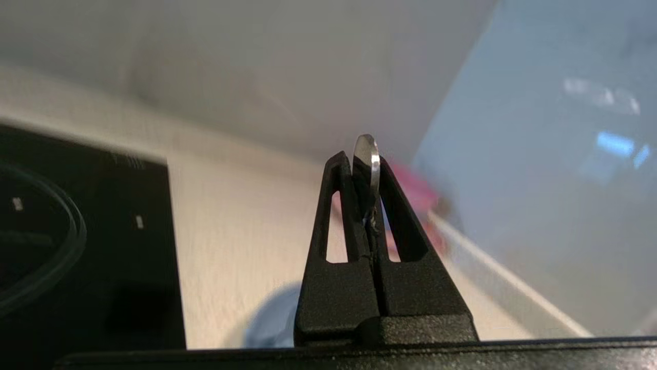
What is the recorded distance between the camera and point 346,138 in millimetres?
658

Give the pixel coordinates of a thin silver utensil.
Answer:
[367,153]
